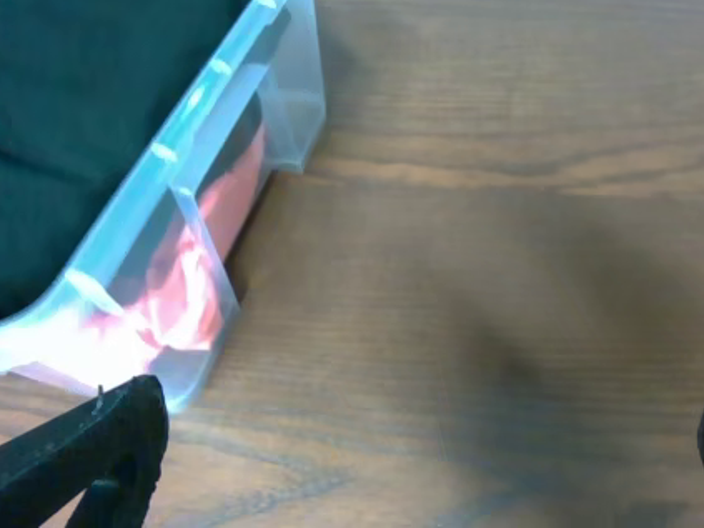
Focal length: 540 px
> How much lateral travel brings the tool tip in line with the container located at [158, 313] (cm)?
left: 14 cm
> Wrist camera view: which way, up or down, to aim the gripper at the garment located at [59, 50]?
up
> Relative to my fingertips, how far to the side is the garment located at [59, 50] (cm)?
left: 17 cm
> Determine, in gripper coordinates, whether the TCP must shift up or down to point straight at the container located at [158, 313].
down
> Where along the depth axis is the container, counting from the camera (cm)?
27 cm
